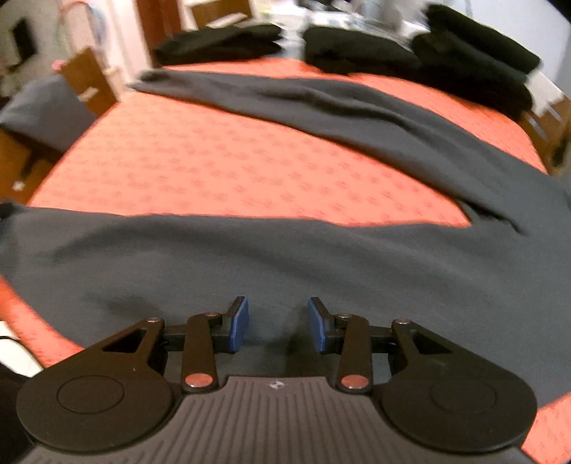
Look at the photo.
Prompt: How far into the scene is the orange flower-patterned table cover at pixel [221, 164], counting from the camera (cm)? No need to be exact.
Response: 27

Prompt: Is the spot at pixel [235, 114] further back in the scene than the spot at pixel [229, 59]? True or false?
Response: false

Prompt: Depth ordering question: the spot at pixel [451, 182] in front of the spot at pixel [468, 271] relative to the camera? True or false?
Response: false

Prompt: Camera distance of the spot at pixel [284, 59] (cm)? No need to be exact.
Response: 45

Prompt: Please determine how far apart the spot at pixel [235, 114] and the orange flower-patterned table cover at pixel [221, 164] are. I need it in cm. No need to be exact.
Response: 11

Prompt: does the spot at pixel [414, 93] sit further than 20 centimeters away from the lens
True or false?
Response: true

